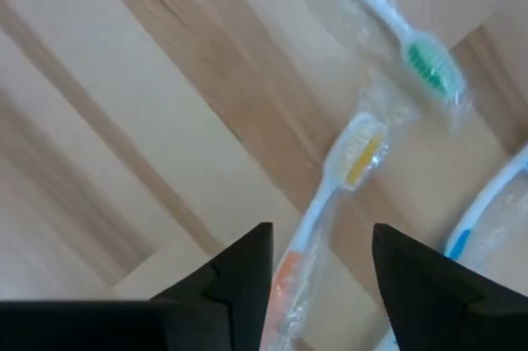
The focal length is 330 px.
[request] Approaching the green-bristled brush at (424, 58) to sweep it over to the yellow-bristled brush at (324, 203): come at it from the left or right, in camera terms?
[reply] right
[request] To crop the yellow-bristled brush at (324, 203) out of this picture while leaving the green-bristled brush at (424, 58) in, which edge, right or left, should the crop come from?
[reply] left
